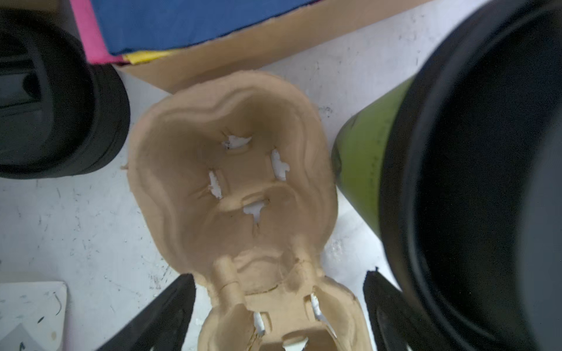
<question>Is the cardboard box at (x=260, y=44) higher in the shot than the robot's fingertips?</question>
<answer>Yes.</answer>
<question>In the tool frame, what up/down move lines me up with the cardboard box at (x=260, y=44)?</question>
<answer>It's 9.8 cm up.</answer>
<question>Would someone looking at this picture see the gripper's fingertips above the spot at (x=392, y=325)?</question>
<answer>Yes.</answer>
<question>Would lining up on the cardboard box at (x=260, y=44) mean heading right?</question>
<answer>No</answer>
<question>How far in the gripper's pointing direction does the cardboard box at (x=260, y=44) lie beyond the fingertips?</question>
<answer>Close to 6.2 cm.</answer>
